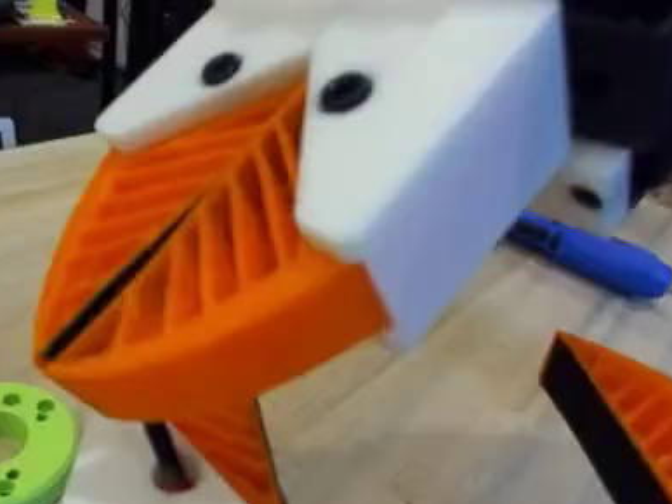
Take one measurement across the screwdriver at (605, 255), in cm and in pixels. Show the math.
Physical size ≈ 4.3 cm
Opposite edges: (593, 280), (613, 239)
Size in pixels = √((613 − 593)² + (280 − 239)²) = 46 px
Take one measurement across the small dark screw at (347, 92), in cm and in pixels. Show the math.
Physical size ≈ 1.1 cm
Opposite edges: (322, 92), (372, 92)
Size in pixels = 372 − 322 = 50 px
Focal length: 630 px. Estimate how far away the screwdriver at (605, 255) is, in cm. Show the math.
Distance from the camera = focal length × physical size / size in pixels = 630 × 4.3 / 46 = 58.9 cm
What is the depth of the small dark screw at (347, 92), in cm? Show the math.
Distance from the camera = focal length × physical size / size in pixels = 630 × 1.1 / 50 = 13.9 cm
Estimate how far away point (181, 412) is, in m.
0.14
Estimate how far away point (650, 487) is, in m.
0.10
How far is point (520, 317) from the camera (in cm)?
55.5
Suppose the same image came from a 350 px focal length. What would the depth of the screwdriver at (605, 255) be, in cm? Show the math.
Distance from the camera = focal length × physical size / size in pixels = 350 × 4.3 / 46 = 32.7 cm
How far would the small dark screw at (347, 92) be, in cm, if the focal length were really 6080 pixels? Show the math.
Distance from the camera = focal length × physical size / size in pixels = 6080 × 1.1 / 50 = 133.8 cm
